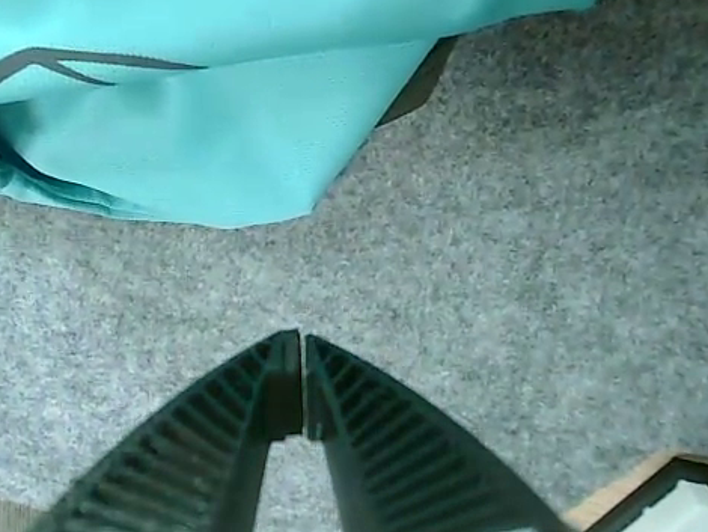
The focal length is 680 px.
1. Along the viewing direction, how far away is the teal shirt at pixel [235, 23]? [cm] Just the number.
15
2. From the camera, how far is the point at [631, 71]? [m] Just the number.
0.21
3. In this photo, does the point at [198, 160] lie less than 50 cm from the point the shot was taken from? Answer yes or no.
Yes.
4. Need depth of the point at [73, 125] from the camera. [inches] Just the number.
7
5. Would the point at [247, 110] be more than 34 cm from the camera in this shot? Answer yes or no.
No.
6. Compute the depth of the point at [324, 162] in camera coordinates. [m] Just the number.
0.19
